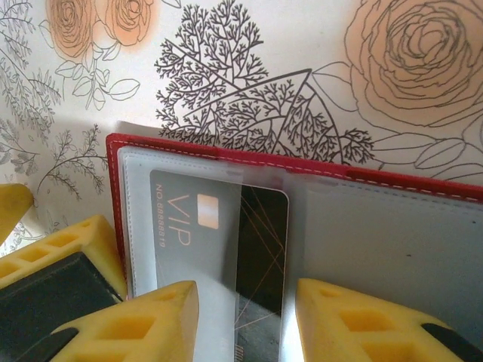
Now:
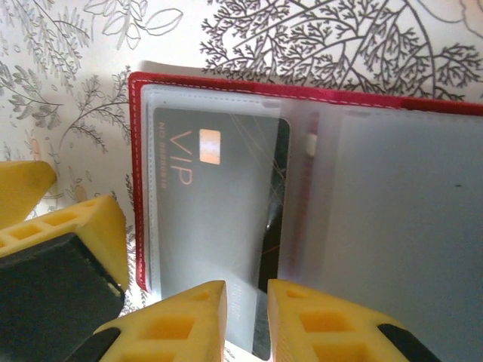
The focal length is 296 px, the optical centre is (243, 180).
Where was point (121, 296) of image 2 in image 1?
hidden
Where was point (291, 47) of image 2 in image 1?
[230, 120]
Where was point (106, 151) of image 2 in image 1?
[80, 199]
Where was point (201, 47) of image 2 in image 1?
[157, 114]
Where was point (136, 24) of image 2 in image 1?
[101, 89]
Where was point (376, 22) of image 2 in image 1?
[293, 105]
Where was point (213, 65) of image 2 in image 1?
[167, 130]
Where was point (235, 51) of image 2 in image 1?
[185, 120]
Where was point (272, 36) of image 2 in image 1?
[214, 109]
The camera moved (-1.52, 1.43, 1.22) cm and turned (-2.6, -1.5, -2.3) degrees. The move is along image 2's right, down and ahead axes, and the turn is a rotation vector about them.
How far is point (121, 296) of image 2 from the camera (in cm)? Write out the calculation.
Match in image 1: hidden, so can't triangulate
Depth by eye: about 11.0 cm
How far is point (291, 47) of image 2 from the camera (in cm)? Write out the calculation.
Match in image 1: (230, 120)
Lens distortion: small
With the camera's turn undone = (230, 120) rotated by (2.6, 1.5, 2.3) degrees = (240, 106)
Parallax in y = 106 - 47 = 59 px
Pixels from centre = 106 - 180 = -74 px
Depth = (focal length * move down - pixels from centre * move ahead) / parallax = (296 * 1.43 - (-74) * 1.22) / 59 = (423.28 - (-90.28)) / 59 = 513.56 / 59 = 8.7 cm
